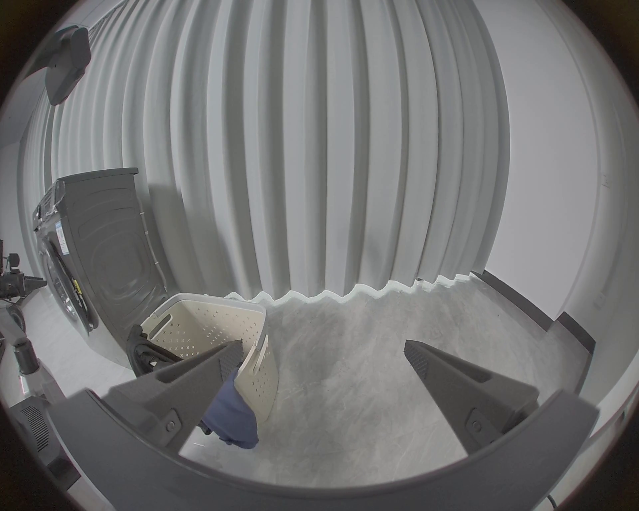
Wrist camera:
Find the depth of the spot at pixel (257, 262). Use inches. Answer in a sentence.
The distance from the camera to the spot at pixel (257, 262) is 37.4 inches.
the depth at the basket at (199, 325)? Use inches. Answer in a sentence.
Looking through the camera, the basket at (199, 325) is about 21.3 inches away.
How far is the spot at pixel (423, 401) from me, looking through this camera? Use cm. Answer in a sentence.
The distance from the camera to the spot at pixel (423, 401) is 44.2 centimetres.
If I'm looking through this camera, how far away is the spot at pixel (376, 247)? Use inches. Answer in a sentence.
In this image, the depth of the spot at pixel (376, 247) is roughly 37.3 inches.
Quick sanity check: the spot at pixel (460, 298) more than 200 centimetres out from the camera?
no
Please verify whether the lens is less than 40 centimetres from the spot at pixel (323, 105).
no
